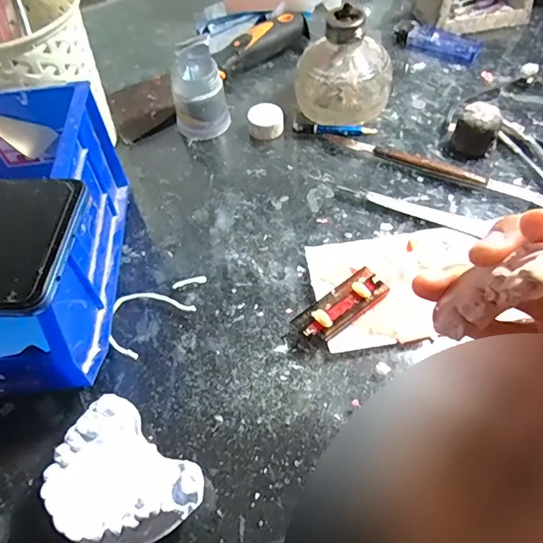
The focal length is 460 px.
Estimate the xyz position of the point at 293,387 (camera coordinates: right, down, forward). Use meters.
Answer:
(0.012, 0.065, 0.260)

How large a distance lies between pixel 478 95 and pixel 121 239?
315 mm

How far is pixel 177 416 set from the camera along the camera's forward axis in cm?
25.3

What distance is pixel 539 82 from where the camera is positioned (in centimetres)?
38.9

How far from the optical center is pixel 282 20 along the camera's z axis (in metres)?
0.439

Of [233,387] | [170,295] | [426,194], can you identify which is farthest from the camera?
[426,194]

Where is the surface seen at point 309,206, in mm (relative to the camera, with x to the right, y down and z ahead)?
(27, -47, 334)

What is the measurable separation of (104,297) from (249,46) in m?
0.266

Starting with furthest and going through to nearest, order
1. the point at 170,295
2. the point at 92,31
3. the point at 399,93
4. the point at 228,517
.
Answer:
the point at 92,31 > the point at 399,93 > the point at 170,295 > the point at 228,517

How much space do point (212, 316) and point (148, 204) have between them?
11.2 centimetres

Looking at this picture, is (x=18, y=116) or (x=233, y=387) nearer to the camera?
(x=233, y=387)

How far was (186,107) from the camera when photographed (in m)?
0.363

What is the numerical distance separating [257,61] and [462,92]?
18.5 centimetres

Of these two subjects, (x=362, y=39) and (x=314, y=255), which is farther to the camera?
(x=362, y=39)

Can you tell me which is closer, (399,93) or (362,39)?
(362,39)

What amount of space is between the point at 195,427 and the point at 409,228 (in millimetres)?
190

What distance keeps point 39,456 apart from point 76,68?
244 mm

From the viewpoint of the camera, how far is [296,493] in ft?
0.744

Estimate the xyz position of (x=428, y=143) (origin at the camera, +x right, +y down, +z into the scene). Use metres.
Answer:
(0.124, -0.101, 0.366)

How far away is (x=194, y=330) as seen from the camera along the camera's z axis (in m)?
0.280

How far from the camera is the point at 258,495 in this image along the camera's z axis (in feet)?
0.749

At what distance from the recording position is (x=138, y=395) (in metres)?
0.260

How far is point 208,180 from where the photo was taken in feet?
1.169
